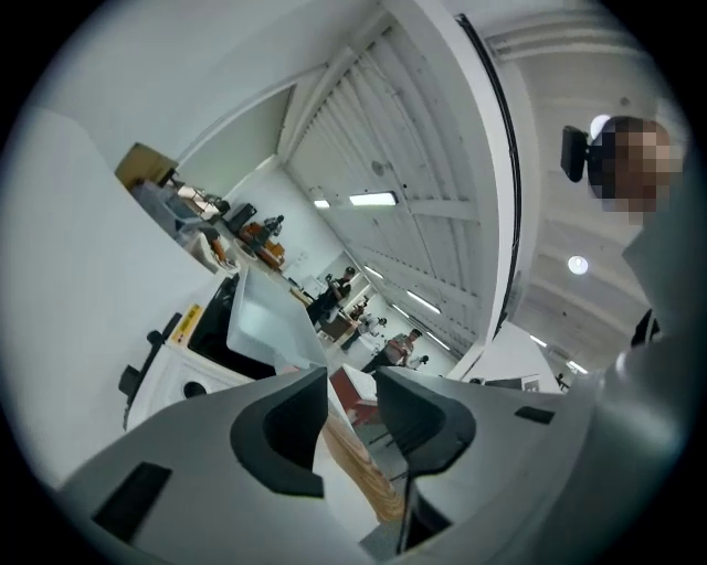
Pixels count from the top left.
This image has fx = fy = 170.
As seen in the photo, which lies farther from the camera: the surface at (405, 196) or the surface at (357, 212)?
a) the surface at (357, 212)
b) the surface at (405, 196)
a

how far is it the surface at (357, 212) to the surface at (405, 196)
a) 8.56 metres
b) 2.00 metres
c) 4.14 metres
b

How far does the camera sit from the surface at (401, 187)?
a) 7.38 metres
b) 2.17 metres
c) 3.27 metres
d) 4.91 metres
b

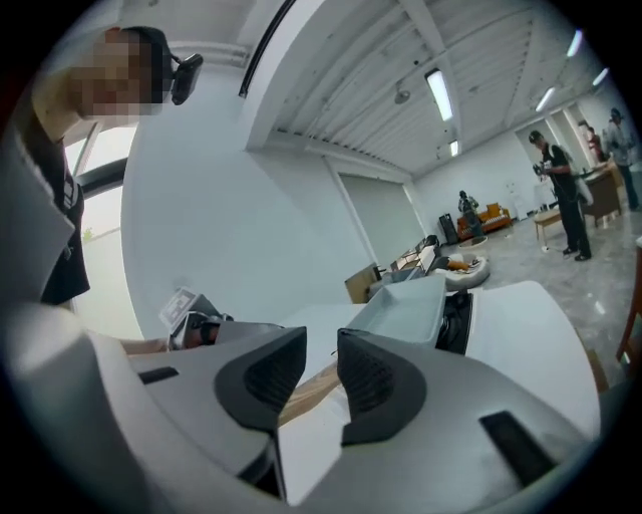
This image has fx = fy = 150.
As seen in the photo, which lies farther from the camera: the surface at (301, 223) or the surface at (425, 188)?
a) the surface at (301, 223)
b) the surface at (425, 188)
b

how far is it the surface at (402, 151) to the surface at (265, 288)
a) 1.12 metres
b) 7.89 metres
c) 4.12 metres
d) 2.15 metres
c

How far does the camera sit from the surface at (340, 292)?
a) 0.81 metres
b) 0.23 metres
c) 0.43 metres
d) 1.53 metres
d

